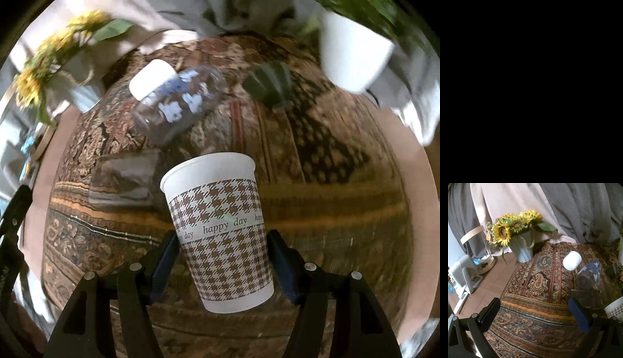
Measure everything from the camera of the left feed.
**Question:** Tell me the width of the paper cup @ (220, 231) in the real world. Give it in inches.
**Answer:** approx. 2.0 in

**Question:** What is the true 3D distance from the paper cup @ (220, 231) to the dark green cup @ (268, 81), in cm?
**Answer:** approx. 18.6 cm

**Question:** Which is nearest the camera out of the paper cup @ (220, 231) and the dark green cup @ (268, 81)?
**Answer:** the paper cup

